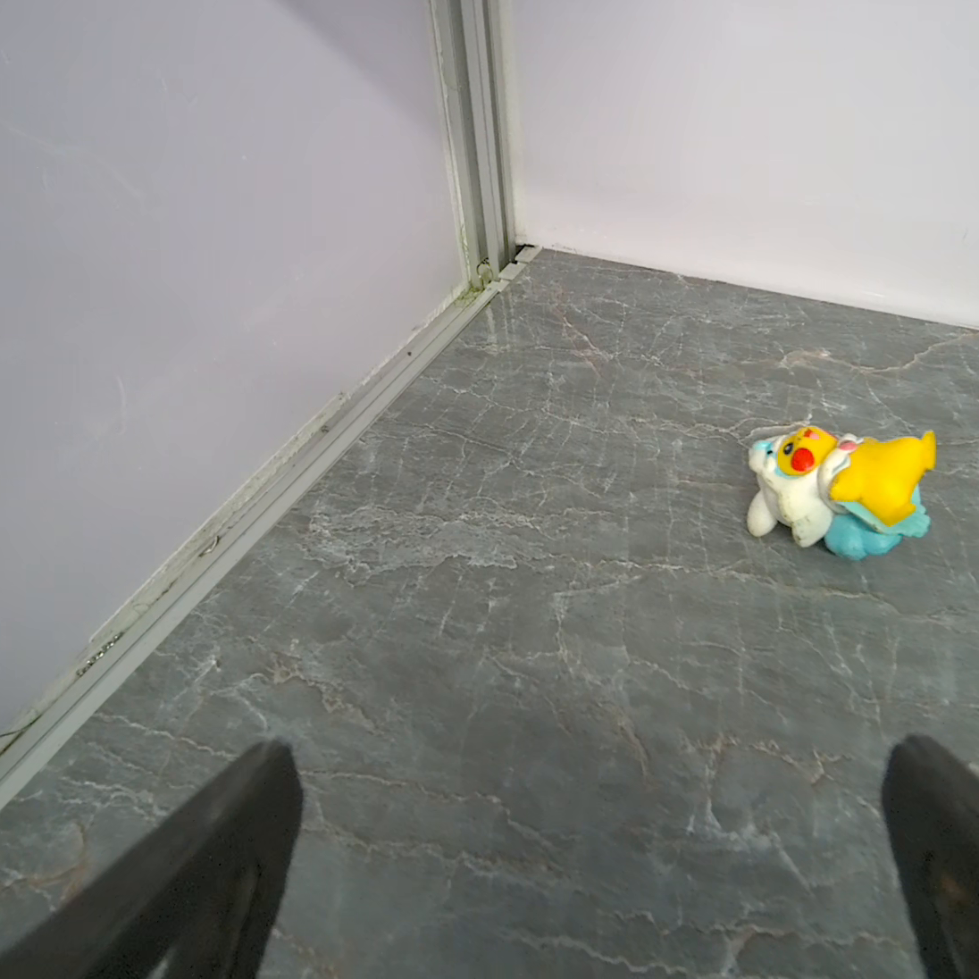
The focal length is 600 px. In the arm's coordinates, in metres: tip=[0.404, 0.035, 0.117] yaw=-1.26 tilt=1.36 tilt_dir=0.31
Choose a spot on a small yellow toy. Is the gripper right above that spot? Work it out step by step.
Small yellow toy: at (840, 485)
Where the gripper would land: (573, 969)
Gap right in the image ~ 0.099 m
Gap up in the image ~ 0.119 m
Image right, in the arm's axes = (cos(yaw), sin(yaw)) = (cos(-1.26), sin(-1.26)) = (0.306, -0.952)
Image up, in the arm's axes = (-sin(yaw), cos(yaw)) = (0.952, 0.306)
Move = gap right * image right + gap up * image up = 0.099 * (0.306, -0.952) + 0.119 * (0.952, 0.306) = (0.144, -0.058) m
Goal = tip + move = (0.404, 0.035) + (0.144, -0.058) = (0.548, -0.023) m
Length of the move = sqrt(0.144**2 + (-0.058)**2) = 0.155 m
Lined up (within 0.02 m)? 0.155 >= 0.02, so no
